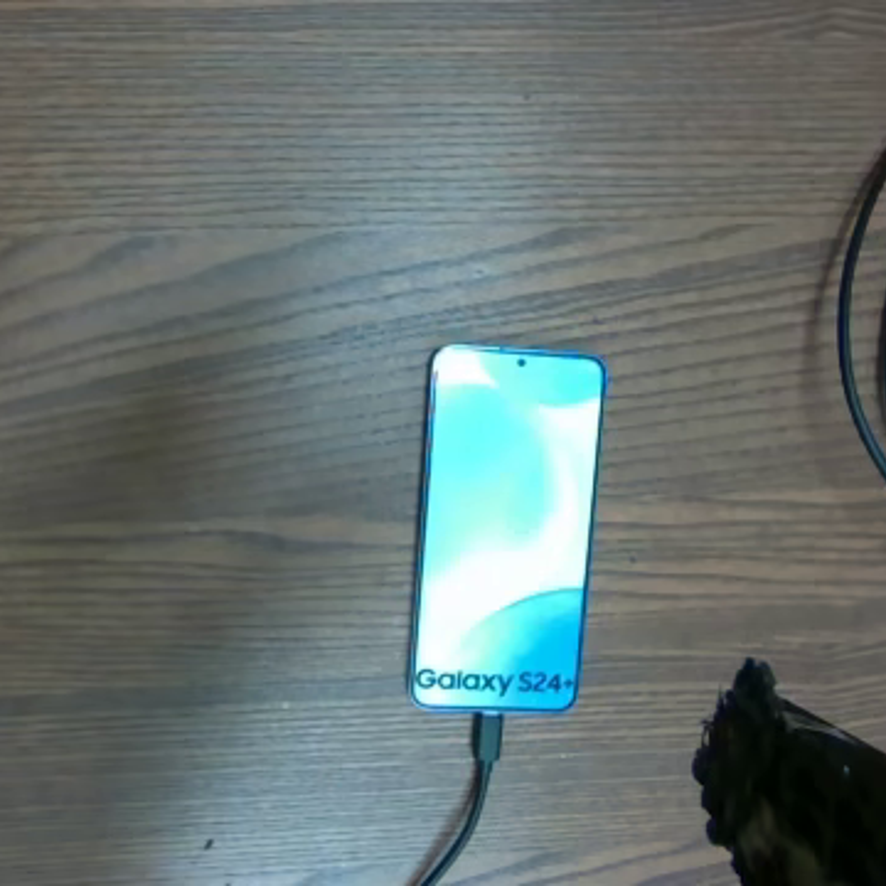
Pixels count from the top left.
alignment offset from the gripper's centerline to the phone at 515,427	7.3 cm right; 7.1 cm down
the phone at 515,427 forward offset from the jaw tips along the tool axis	23.8 cm
